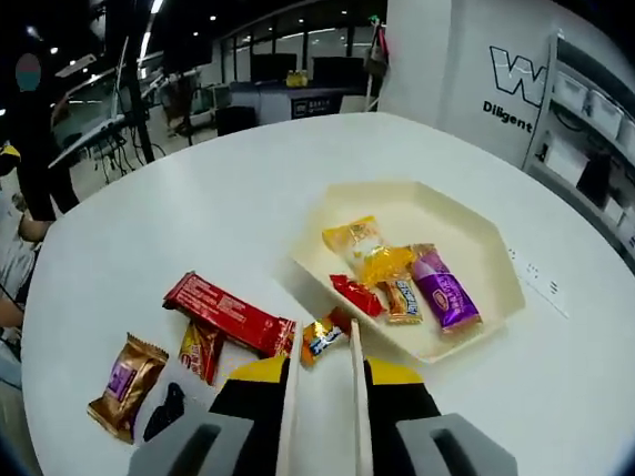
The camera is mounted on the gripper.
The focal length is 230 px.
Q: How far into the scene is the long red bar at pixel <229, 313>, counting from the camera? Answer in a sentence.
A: I'd estimate 138 mm.
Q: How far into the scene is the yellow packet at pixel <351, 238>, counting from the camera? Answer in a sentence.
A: I'd estimate 198 mm.
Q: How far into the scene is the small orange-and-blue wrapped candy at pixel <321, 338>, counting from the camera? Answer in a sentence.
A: I'd estimate 141 mm.
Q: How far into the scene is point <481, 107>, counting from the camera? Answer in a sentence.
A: I'd estimate 1620 mm.
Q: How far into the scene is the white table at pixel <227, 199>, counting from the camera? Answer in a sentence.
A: I'd estimate 289 mm.
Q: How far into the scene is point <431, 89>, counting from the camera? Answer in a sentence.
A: I'd estimate 1724 mm.
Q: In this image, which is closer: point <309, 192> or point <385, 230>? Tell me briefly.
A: Closer: point <385, 230>
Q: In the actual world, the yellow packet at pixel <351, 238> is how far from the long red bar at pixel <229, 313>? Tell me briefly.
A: Roughly 115 mm in a straight line.
